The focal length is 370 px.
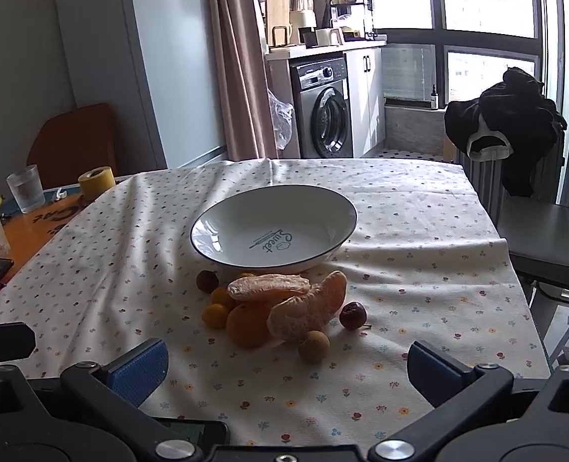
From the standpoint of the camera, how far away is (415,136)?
2816mm

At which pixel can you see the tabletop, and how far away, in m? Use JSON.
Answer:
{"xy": [426, 243], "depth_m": 0.439}

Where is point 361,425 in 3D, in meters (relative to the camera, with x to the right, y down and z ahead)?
(0.057, 0.143, 0.247)

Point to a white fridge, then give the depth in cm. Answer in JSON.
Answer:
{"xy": [140, 52], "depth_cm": 106.8}

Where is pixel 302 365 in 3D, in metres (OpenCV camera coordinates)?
(0.015, 0.114, 0.306)

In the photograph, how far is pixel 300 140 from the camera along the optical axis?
6.304 feet

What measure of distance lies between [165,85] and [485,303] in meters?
1.20

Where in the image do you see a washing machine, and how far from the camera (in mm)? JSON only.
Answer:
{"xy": [323, 110], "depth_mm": 2038}

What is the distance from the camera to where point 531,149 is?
1.04 meters

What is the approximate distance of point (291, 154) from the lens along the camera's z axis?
6.199ft

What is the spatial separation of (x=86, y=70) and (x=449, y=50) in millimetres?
2480

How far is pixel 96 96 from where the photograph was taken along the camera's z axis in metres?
1.27

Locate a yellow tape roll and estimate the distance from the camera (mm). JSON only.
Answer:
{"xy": [98, 182], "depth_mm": 722}

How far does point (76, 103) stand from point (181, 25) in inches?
22.89

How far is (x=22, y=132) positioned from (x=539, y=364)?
1685 mm

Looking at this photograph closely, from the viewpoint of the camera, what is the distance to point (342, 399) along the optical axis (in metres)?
0.27

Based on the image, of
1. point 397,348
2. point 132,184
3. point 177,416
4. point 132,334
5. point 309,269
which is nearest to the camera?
point 177,416

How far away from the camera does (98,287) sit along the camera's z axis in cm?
43.8

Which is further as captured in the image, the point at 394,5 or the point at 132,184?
the point at 394,5

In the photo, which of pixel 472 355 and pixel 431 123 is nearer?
pixel 472 355

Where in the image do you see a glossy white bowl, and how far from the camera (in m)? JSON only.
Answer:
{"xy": [273, 233], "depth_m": 0.496}

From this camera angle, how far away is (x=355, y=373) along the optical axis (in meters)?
0.29

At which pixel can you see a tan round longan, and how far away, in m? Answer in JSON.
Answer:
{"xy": [314, 347], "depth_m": 0.299}
